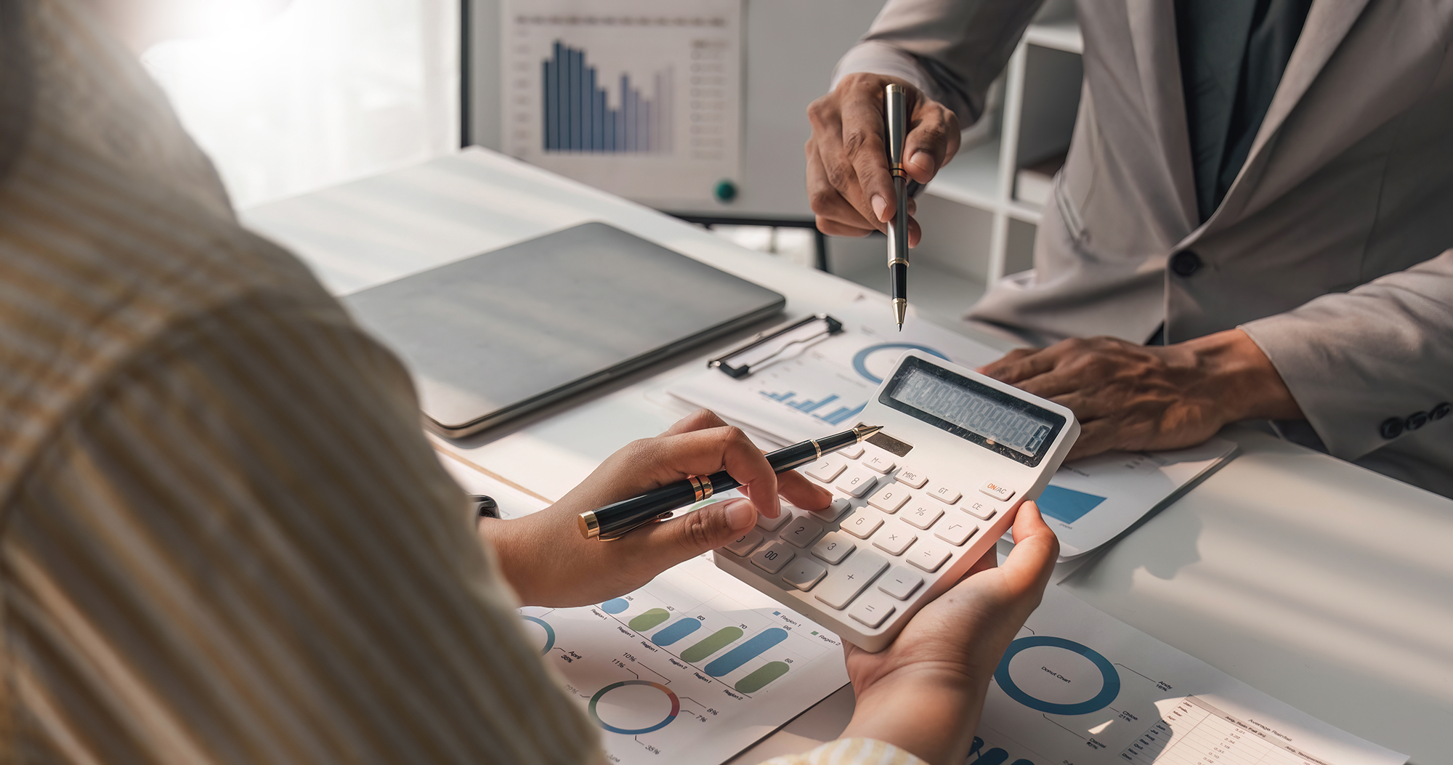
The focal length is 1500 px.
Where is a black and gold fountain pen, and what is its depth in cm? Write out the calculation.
Pixel: (705, 486)
Opposite edges: (580, 529), (882, 428)
Apparent size = sqrt((882 - 580)**2 + (529 - 428)**2) = 318 px
True size ~ 13.8 cm
Depth = focal length * true size / apparent size = 1500 * 13.8 / 318 = 65.1 cm
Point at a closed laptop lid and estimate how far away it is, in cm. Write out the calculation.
Pixel: (549, 319)
Opposite edges: (388, 345), (776, 293)
Apparent size = sqrt((776 - 388)**2 + (345 - 293)**2) = 391 px
True size ~ 23.8 cm
Depth = focal length * true size / apparent size = 1500 * 23.8 / 391 = 91.3 cm
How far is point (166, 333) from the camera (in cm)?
36.5
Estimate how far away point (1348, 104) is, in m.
0.89
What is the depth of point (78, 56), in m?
0.39
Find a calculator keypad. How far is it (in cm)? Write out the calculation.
Pixel: (870, 532)
Opposite edges: (731, 553), (1013, 495)
Apparent size = sqrt((1013 - 731)**2 + (553 - 495)**2) = 288 px
True size ~ 12.8 cm
Depth = focal length * true size / apparent size = 1500 * 12.8 / 288 = 66.7 cm
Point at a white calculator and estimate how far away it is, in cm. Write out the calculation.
Pixel: (907, 499)
Opposite edges: (779, 601), (1037, 397)
Apparent size = sqrt((1037 - 779)**2 + (601 - 397)**2) = 329 px
True size ~ 15.0 cm
Depth = focal length * true size / apparent size = 1500 * 15.0 / 329 = 68.4 cm
